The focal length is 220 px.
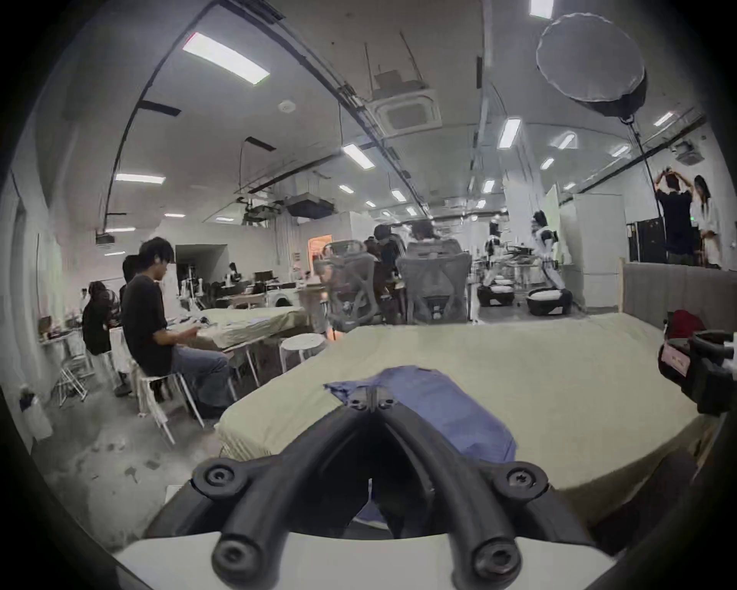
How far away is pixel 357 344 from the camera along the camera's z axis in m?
1.20

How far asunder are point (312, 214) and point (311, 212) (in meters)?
0.13

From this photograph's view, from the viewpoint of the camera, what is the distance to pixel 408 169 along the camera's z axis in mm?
7695

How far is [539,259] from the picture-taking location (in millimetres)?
2575

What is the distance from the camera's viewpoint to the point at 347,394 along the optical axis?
0.67 meters

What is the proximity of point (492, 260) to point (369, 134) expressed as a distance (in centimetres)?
337.1

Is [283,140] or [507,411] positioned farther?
[283,140]

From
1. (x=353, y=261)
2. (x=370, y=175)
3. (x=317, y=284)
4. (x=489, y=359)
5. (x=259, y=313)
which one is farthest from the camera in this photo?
(x=370, y=175)

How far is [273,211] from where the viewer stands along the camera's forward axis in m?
6.95

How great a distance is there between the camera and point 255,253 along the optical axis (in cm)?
691.9

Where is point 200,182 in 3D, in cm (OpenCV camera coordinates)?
(-586.2, -393.8, 541.2)

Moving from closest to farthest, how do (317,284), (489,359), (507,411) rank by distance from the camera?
(507,411) < (489,359) < (317,284)

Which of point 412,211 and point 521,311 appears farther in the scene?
point 412,211

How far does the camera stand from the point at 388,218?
834.8cm

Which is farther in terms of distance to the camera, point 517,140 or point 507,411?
point 517,140

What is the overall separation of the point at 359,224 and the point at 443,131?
4372 mm

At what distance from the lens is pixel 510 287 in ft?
11.35

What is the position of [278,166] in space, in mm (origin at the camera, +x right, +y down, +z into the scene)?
(-3111, -4437, 6251)

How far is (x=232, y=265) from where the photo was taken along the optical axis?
5167 millimetres

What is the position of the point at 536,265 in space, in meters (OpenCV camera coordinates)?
(2.800, -0.498, 2.947)

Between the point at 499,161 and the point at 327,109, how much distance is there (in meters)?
4.88

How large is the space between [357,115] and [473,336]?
374.7 cm

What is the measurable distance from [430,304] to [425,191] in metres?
7.86
